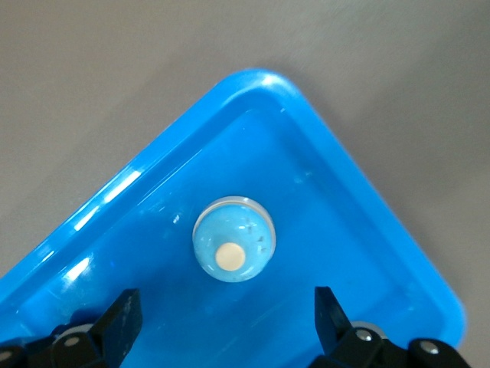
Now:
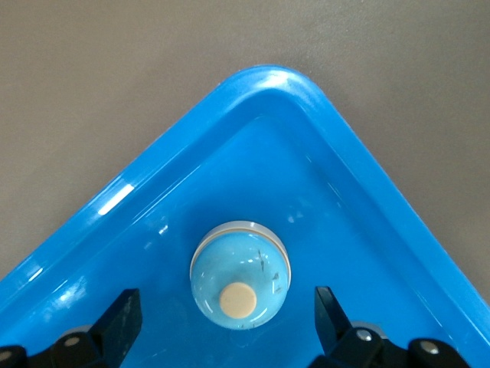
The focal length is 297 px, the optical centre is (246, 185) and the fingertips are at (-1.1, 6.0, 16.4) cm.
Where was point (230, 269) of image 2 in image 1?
[224, 232]
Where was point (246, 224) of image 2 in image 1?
[239, 198]
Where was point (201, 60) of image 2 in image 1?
[202, 62]
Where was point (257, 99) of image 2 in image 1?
[247, 96]
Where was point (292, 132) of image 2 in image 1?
[277, 123]
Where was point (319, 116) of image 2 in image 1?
[297, 111]
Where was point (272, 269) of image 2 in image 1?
[258, 233]
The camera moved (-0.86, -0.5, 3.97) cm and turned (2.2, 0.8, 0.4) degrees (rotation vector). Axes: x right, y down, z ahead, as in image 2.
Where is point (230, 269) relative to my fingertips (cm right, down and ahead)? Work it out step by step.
Same point in image 1: (224, 232)
Lens distortion: small
Corrected for the turn = (224, 232) rotated by (-2.2, -0.8, -0.4) degrees = (220, 244)
Disparity in y = 244 - 269 = -25 px
Pixels from centre = 244 - 185 = 59 px
Depth = (focal length · move down - pixels from centre · move ahead) / disparity = (297 · (-0.5) - 59 · 3.97) / (-25) = (-148.5 - 234.23) / (-25) = -382.73 / (-25) = 15.3 cm
Right of the camera = (x - centre x) · depth / focal length = (230 - 246) · 15.3 / 297 = -0.8 cm
Down from the camera = (y - centre y) · depth / focal length = (269 - 185) · 15.3 / 297 = 4.3 cm
From the fingertips = (right, down, depth) - fingertips = (-0.8, 4.3, 15.3) - (-1.1, 6.0, 16.4) = (0.3, -1.7, -1.1) cm
Between the fingers? maybe
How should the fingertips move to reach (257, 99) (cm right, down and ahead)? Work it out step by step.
Same point in image 1: (247, 96)
Lens distortion: small
Corrected for the turn = (247, 96) rotated by (-2.2, -0.8, -0.4) degrees = (242, 108)
Disparity in x = 242 - 257 = -15 px
Pixels from centre = 242 - 246 = -4 px
Depth = (focal length · move right - pixels from centre · move ahead) / disparity = (297 · (-0.86) - (-4) · 3.97) / (-15) = (-255.42 - (-15.88)) / (-15) = -239.54 / (-15) = 16.0 cm
Right of the camera = (x - centre x) · depth / focal length = (257 - 246) · 16.0 / 297 = 0.6 cm
Down from the camera = (y - centre y) · depth / focal length = (99 - 185) · 16.0 / 297 = -4.6 cm
From the fingertips = (right, down, depth) - fingertips = (0.6, -4.6, 16.0) - (-1.1, 6.0, 16.4) = (1.7, -10.6, -0.4) cm
Between the fingers? no
